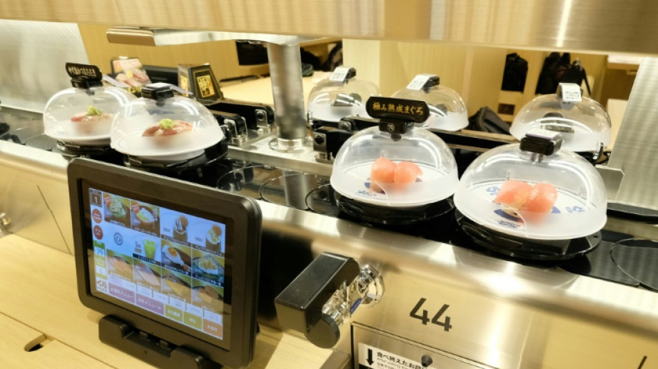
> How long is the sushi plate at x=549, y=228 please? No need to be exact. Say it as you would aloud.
Six inches
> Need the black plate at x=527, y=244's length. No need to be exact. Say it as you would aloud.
Six inches
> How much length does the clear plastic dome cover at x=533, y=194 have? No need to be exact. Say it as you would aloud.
Seven inches
